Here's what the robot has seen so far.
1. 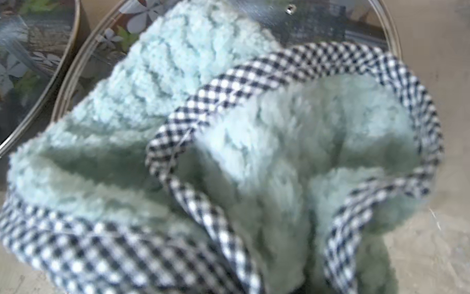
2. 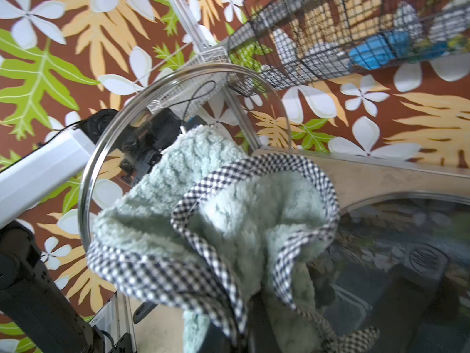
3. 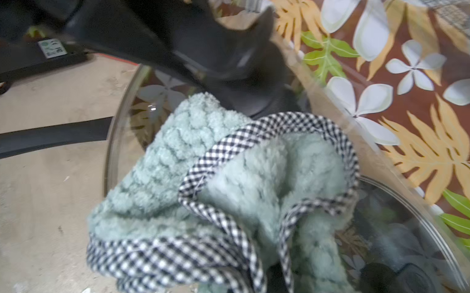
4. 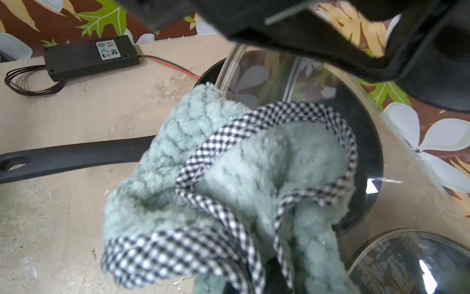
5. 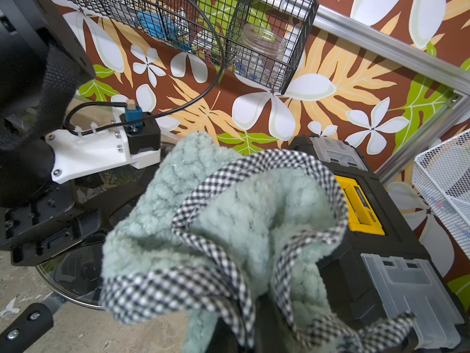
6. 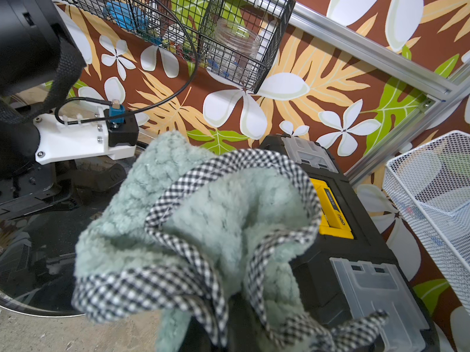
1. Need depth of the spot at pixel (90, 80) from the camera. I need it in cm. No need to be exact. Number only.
54
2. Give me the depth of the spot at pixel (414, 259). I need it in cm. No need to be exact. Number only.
39
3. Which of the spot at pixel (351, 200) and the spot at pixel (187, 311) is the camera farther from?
spot at pixel (351, 200)
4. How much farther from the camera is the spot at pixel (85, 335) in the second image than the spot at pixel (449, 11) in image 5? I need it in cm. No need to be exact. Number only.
7
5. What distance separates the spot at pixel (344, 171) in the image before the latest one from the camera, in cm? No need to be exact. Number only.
41
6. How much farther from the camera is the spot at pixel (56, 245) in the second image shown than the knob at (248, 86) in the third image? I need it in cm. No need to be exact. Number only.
47
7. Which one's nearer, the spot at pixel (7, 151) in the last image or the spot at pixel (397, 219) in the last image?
spot at pixel (7, 151) in the last image
